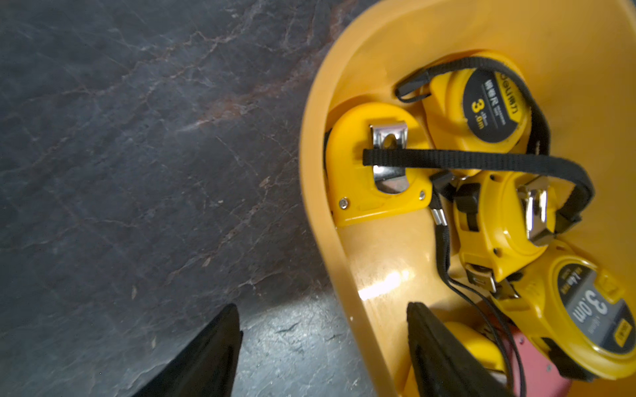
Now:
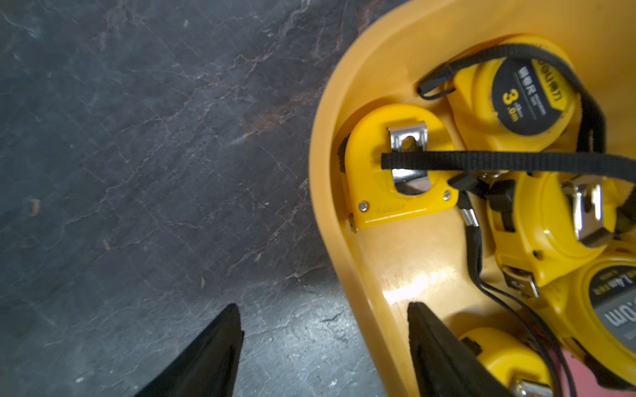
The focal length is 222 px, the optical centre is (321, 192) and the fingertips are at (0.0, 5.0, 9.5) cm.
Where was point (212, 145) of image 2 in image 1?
[156, 130]
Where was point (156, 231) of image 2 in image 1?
[72, 229]
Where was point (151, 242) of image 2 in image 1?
[64, 242]
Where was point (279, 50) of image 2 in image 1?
[244, 34]
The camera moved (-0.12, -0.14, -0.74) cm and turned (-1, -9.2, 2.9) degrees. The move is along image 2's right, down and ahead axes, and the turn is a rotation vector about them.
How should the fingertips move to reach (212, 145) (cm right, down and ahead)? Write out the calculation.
In image 1: (156, 130)
Lens distortion: small
Corrected for the turn = (156, 130) rotated by (1, 9.2, -2.9) degrees = (203, 139)
Shift in x = 203 - 212 = -9 px, too small to triangulate
Estimated depth ≈ 12.3 cm
Right of the camera ≈ -6.0 cm
Down from the camera ≈ -2.4 cm
From the fingertips = (right, down, depth) - fingertips = (-6.0, -2.4, 12.3) - (0.0, 5.0, 9.5) = (-6.0, -7.4, 2.8) cm
If I closed now, would that point be between the fingertips? no
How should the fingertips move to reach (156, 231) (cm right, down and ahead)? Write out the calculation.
In image 1: (72, 229)
Lens distortion: small, but non-square pixels can throw off triangulation
Estimated depth ≈ 12.1 cm
Right of the camera = (x - centre x) * depth / focal length = (156 - 321) * 12.1 / 222 = -9.0 cm
Down from the camera = (y - centre y) * depth / focal length = (231 - 192) * 12.1 / 222 = 2.1 cm
From the fingertips = (right, down, depth) - fingertips = (-9.0, 2.1, 12.1) - (0.0, 5.0, 9.5) = (-9.0, -2.9, 2.6) cm
If I closed now, would that point be between the fingertips? no
